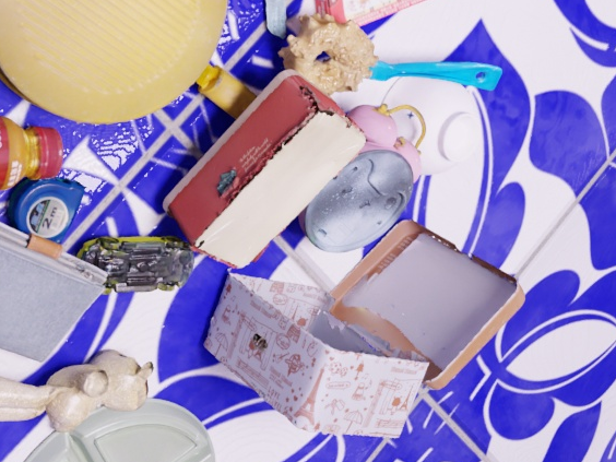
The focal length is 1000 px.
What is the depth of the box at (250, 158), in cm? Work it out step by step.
Edge pixels: (332, 99), (191, 246)
Physical span ≈ 17.4 cm
Span in the image = √((332 - 191)² + (246 - 99)²) = 204 px
Distance = focal length × physical span / span in the image = 1000 × 17.4 / 204 = 85.3 cm
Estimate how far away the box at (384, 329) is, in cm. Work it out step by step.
Edge pixels: (437, 234), (273, 408)
Physical span ≈ 22.6 cm
Span in the image = √((437 - 273)² + (408 - 234)²) = 239 px
Distance = focal length × physical span / span in the image = 1000 × 22.6 / 239 = 94.6 cm
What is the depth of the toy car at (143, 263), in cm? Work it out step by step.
Edge pixels: (77, 256), (194, 256)
Physical span ≈ 10.0 cm
Span in the image = 194 - 77 = 117 px
Distance = focal length × physical span / span in the image = 1000 × 10.0 / 117 = 85.5 cm
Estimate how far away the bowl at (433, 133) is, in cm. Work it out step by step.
Edge pixels: (382, 103), (477, 103)
Physical span ≈ 9.4 cm
Span in the image = 477 - 382 = 95 px
Distance = focal length × physical span / span in the image = 1000 × 9.4 / 95 = 98.9 cm
